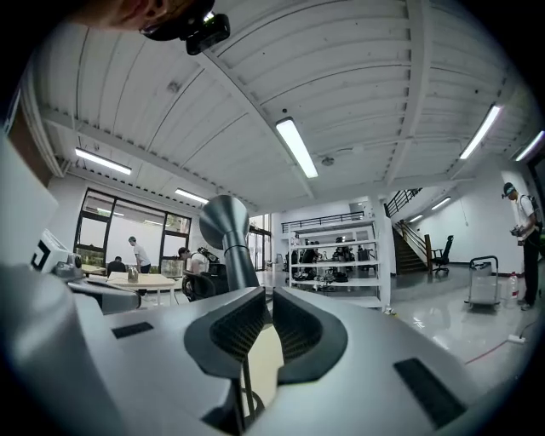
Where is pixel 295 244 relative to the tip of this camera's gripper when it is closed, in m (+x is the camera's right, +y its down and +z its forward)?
(0.628, 0.478, 2.967)

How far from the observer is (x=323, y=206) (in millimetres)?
8628

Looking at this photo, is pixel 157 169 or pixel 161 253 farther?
pixel 161 253

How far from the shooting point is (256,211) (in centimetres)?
439.5

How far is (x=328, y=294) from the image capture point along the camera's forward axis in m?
2.92

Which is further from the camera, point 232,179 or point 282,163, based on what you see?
point 232,179

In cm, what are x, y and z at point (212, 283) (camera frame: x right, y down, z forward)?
(-35.5, 38.0, 72.4)

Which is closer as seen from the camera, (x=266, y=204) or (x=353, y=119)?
(x=353, y=119)

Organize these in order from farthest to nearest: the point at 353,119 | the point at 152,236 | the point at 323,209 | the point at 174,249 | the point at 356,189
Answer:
the point at 323,209 → the point at 174,249 → the point at 152,236 → the point at 356,189 → the point at 353,119

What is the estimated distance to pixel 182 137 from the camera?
1.58m

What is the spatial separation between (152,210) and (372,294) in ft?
22.51

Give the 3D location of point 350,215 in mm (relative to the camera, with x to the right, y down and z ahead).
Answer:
(5798, -577, 8352)

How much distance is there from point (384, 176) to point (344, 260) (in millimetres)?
2860

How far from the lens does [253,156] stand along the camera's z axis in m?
2.15

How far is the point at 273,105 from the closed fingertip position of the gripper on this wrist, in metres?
1.89

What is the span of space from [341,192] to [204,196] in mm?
3963

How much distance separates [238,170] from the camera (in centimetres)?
256.4

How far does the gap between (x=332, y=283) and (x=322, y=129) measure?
2.83 meters

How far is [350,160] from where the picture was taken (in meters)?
2.15

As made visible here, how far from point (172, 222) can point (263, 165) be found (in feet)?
12.58

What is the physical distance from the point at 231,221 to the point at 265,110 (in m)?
1.76

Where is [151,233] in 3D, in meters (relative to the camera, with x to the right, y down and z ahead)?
(-3.882, 0.349, 3.348)

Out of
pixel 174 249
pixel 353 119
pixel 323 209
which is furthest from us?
pixel 323 209

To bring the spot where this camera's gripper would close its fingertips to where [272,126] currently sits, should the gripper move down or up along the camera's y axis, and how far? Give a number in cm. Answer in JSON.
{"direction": "up", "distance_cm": 131.9}

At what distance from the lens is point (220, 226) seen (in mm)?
259

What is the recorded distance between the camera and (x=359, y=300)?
227.2 centimetres

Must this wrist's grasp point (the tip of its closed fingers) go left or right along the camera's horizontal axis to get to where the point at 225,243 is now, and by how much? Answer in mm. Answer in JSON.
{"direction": "left", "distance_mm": 77}
